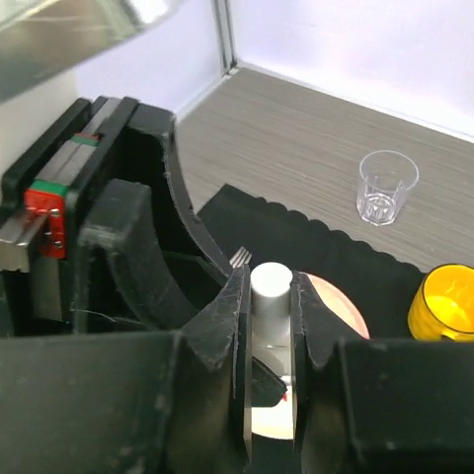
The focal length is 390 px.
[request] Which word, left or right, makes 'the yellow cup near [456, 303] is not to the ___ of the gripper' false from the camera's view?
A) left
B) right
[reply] B
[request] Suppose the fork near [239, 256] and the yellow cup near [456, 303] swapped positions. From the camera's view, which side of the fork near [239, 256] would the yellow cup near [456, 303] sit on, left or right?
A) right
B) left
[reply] B
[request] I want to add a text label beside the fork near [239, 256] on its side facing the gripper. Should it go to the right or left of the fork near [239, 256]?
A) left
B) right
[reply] B
